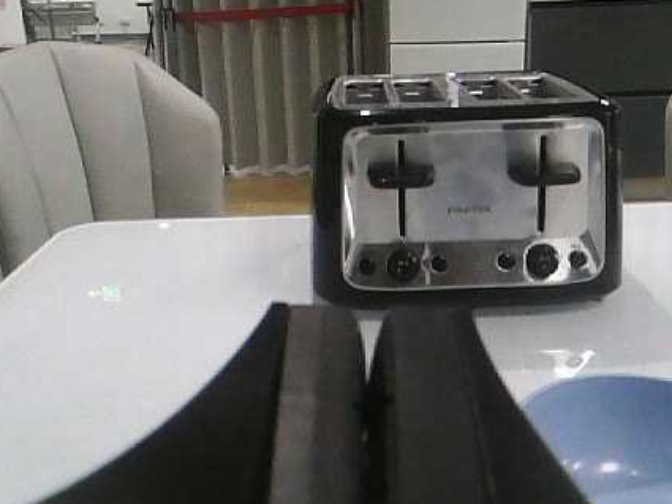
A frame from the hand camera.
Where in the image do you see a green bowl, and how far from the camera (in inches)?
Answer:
can't see any green bowl
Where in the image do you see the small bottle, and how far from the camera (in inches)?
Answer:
no small bottle in view
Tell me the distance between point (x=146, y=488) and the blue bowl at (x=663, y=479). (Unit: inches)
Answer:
16.3
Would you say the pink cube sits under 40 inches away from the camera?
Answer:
not found
